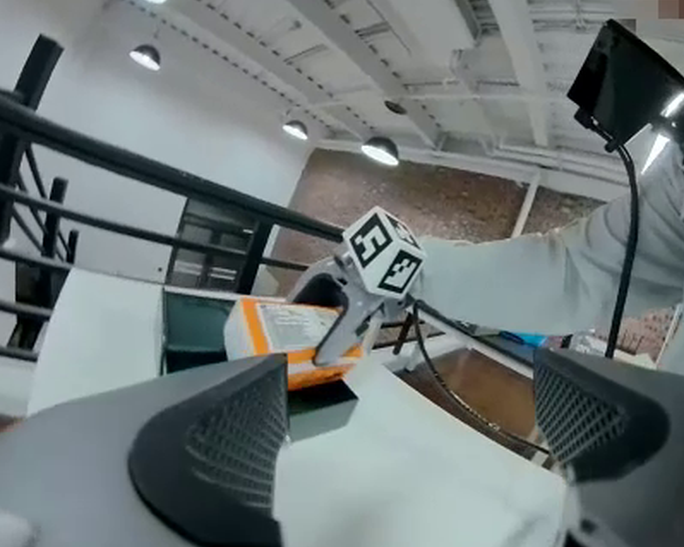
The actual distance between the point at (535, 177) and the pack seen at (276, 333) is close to 2982 mm.
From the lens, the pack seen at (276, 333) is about 294 mm away.
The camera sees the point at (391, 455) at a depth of 334 mm.
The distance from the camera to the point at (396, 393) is 480 mm.
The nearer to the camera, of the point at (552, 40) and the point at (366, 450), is the point at (366, 450).
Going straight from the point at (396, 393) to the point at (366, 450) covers 163 mm.
